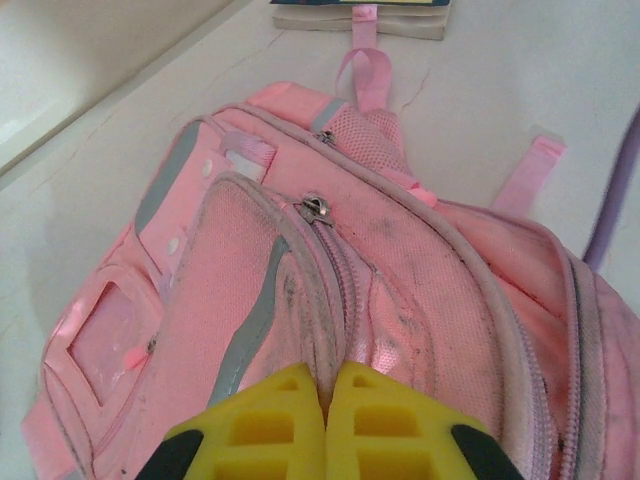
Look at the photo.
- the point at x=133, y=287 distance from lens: 33.3cm
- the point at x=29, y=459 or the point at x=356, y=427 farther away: the point at x=29, y=459
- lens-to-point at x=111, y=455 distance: 29.3cm
